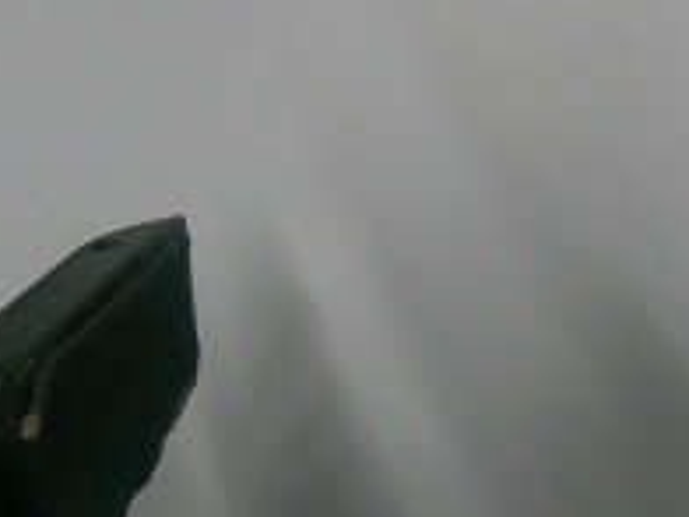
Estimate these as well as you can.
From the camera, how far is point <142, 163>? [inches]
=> 5.8 in
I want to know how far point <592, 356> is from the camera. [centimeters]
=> 12.2 cm
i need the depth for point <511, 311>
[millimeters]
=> 127 mm
